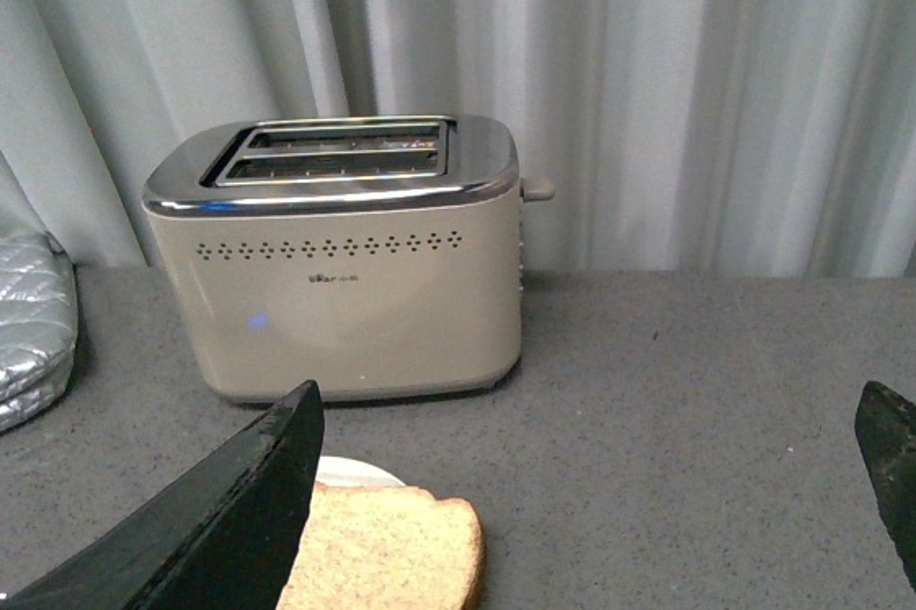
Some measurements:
For a straight-on approach to the bread at 389,558, what lateral and vertical repositioning does the gripper need first (centimetres)? Just the number. Use signs: + is right and up.
-8.3, -25.8
Give me the range from the camera to the bread at 389,558. Answer in centimetres. Just the number.
36.0
Can you tell me the distance from the gripper's fingers to the plate at 335,472 (centimetres)? Just the number.
37.4
